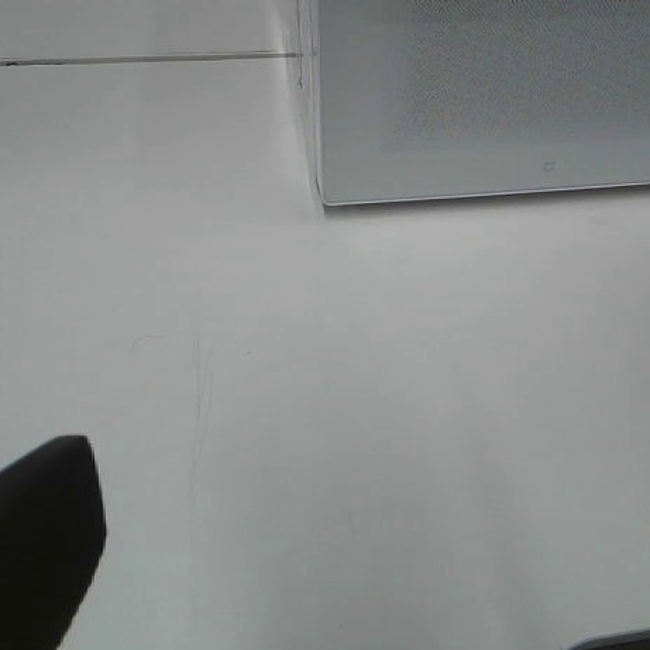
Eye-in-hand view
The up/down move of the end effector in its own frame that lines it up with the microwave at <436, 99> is 3.8 cm up.
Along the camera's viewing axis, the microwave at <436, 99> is 45.6 cm out.
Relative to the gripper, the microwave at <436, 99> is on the right.
